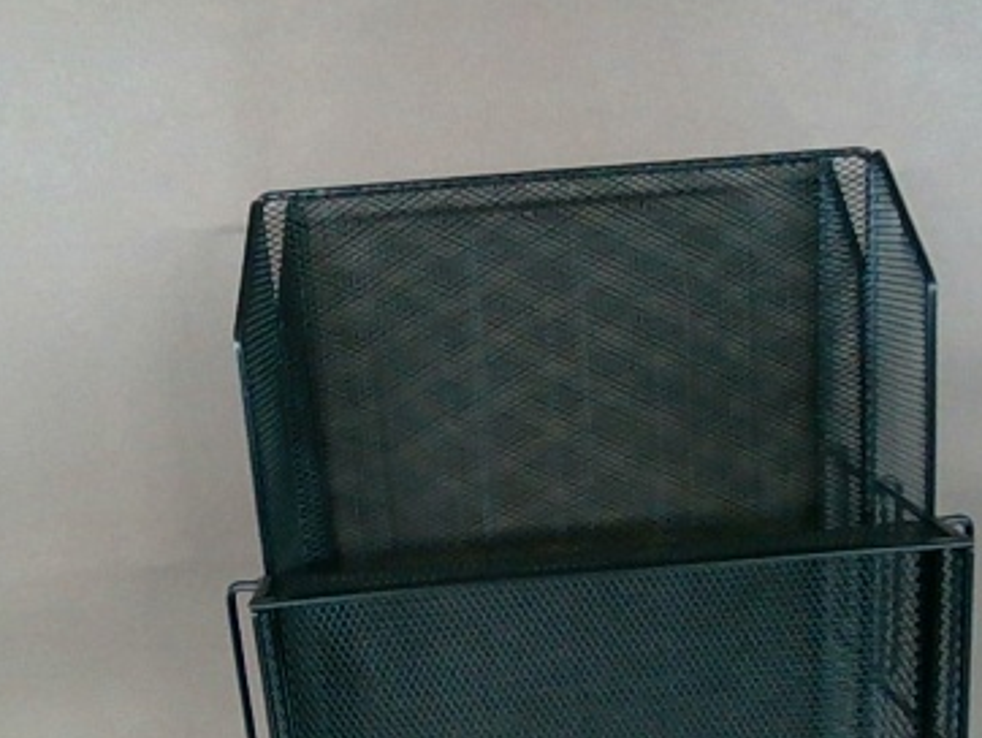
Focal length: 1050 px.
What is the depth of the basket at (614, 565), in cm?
36.4
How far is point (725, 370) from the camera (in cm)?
49.1
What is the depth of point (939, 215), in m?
0.477
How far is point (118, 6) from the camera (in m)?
0.453
